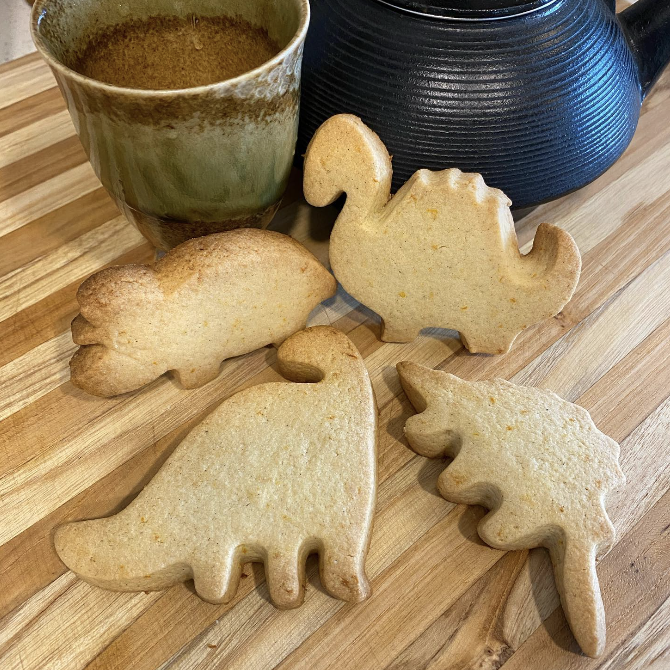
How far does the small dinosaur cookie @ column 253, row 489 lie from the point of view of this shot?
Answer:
0.252 m
